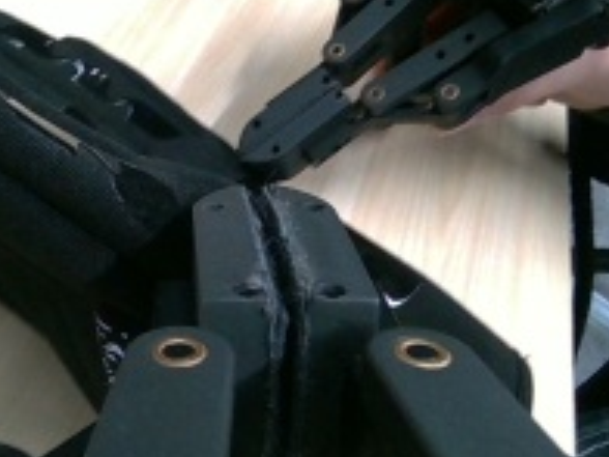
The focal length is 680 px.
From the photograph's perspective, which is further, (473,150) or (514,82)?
(473,150)

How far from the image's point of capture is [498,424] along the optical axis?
64 millimetres

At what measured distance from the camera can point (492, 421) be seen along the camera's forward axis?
65 mm

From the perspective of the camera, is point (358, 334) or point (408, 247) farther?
point (408, 247)

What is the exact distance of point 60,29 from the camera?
232 mm

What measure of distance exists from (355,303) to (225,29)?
0.228 metres

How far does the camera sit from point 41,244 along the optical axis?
10.3cm

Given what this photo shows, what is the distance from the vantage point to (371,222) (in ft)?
0.873

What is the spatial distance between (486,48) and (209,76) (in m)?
0.103

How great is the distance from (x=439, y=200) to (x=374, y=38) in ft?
0.297

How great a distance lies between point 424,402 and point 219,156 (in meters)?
0.164

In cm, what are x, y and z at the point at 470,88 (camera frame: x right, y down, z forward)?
(5.0, -4.4, 21.8)

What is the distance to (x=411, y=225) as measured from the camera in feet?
0.913

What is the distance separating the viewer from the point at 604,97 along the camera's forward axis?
311mm

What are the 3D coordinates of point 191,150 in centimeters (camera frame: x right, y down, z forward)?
(-3.7, -2.5, 21.4)

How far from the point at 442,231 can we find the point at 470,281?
0.075 feet

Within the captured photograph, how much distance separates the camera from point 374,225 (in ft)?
0.873

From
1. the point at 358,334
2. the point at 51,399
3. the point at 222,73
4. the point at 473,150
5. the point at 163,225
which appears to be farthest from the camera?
the point at 473,150

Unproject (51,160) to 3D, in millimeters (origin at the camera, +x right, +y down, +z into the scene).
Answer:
(-39, -10, 98)

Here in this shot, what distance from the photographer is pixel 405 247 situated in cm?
27.0

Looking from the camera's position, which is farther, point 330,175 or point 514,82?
point 330,175

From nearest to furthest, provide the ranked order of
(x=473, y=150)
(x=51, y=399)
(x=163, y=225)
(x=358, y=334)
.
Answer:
(x=358, y=334) → (x=163, y=225) → (x=51, y=399) → (x=473, y=150)
